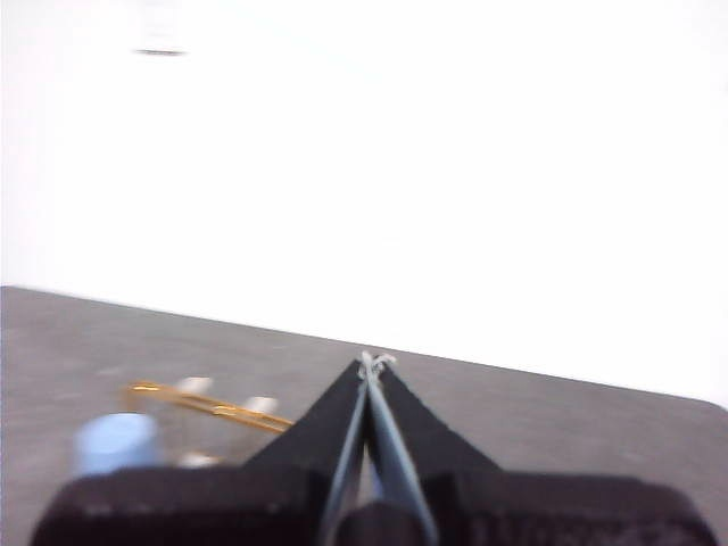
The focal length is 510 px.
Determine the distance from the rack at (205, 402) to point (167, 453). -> About 20.2 cm.
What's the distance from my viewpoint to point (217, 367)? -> About 81.1 cm.
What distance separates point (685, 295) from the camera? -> About 77.7 cm.
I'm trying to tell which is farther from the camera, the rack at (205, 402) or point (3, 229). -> Point (3, 229).
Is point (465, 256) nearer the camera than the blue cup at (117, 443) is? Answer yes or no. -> No.
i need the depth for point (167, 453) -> About 64.4 cm.
